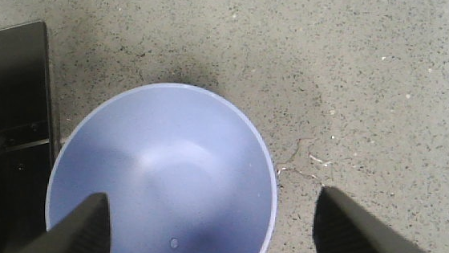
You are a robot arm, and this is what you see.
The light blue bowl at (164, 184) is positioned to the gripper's left.
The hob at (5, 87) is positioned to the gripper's left.
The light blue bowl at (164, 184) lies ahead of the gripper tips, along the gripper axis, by 7 inches.
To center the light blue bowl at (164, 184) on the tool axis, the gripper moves 2 inches to the left and 4 inches down.
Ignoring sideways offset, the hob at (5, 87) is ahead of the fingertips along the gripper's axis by 10 inches.
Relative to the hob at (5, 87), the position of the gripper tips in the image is lower.
